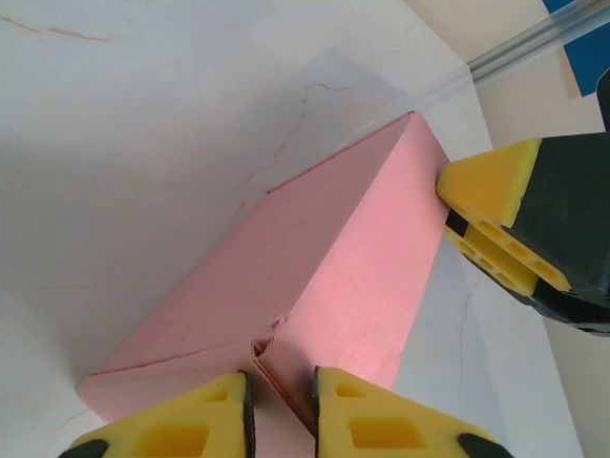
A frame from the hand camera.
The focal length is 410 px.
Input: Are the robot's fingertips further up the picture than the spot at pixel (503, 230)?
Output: No.
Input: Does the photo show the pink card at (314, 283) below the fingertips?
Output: No.
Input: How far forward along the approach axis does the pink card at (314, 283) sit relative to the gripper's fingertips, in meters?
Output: Estimated 0.026 m.
